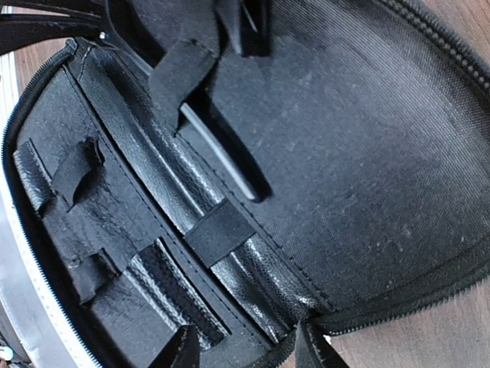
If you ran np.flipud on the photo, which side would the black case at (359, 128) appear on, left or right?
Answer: Right
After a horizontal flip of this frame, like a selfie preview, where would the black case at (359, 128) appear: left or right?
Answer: Left
